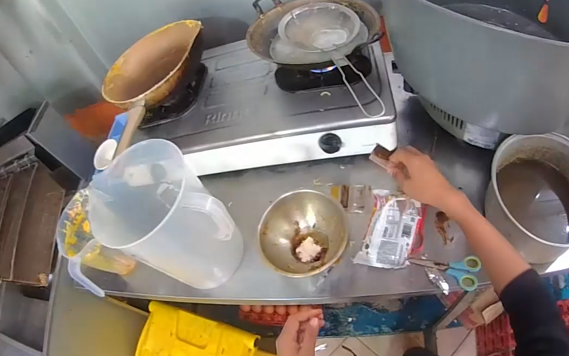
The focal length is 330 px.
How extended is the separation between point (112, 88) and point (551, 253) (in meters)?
1.076

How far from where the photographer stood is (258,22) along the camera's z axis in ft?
2.332

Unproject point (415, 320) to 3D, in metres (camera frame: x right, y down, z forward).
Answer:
(0.467, 0.508, 1.049)

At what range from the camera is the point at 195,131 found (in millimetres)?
733

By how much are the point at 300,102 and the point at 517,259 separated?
0.508m

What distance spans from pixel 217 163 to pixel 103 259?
1.112ft

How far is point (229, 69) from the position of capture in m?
0.812

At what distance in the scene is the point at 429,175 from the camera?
17.09 inches

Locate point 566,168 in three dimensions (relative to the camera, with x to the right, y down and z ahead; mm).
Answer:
(531, -28, 461)

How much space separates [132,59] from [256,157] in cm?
46.9

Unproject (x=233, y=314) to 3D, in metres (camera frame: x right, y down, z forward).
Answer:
(-0.203, 0.522, 1.194)

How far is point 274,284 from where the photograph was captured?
68.3 cm

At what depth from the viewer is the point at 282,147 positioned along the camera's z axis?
0.686m

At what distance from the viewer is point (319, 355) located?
120.6 cm

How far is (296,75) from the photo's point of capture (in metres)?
0.709

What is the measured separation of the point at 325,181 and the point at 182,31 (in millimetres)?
542

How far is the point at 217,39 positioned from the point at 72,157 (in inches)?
22.54

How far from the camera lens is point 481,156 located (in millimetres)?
625
